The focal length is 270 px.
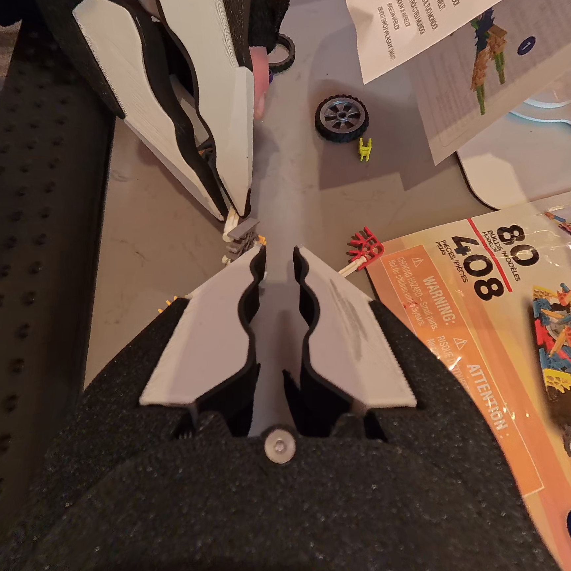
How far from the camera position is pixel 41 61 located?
232 mm

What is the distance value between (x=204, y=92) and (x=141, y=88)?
1.18 inches

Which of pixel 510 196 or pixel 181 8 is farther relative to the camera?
pixel 510 196

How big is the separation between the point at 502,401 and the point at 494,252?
0.319ft

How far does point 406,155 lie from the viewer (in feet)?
0.717

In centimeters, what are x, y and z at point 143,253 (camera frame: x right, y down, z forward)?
(-11.2, -2.6, 20.7)

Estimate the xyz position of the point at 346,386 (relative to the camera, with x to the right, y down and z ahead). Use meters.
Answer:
(0.015, 0.025, 0.068)

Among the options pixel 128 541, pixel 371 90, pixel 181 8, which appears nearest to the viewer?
pixel 128 541

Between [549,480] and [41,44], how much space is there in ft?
1.652

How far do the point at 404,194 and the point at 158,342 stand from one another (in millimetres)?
207

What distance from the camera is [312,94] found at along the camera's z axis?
238 mm

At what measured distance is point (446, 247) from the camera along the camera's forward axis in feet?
0.620

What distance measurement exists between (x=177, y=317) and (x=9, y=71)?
331 mm

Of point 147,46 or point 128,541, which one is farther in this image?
point 147,46

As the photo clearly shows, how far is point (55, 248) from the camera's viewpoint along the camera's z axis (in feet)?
0.616

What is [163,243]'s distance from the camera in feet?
0.682

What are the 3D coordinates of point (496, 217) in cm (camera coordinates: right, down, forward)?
(15.5, -5.1, 19.6)

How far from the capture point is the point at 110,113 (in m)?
0.237

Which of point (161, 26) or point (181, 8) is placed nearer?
point (181, 8)

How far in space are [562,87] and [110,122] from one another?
0.387 metres

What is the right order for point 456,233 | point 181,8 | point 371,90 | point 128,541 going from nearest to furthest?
point 128,541 < point 181,8 < point 456,233 < point 371,90

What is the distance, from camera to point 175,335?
0.080 metres

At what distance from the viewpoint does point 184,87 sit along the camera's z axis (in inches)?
5.77
